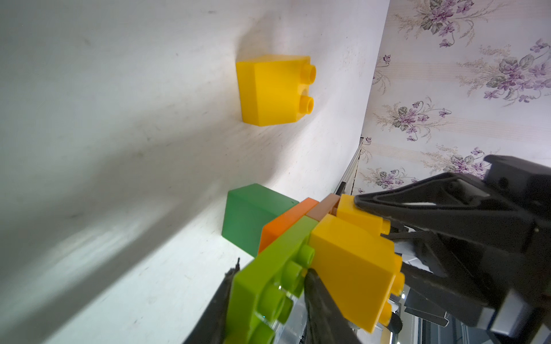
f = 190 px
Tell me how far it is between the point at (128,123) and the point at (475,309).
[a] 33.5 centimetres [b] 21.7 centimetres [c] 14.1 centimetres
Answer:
b
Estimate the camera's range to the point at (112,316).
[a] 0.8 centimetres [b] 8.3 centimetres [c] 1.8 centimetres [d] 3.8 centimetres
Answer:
b
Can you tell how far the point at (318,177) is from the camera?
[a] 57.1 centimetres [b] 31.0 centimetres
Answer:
b
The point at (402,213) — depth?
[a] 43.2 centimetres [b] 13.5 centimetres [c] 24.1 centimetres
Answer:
b
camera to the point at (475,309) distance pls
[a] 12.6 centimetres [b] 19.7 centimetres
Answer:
a
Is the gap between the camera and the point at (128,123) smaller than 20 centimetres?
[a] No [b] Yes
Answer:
b
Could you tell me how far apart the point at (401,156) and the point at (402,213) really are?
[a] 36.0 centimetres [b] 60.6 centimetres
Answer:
b
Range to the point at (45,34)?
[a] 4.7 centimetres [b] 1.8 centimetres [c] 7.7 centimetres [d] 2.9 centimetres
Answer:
a
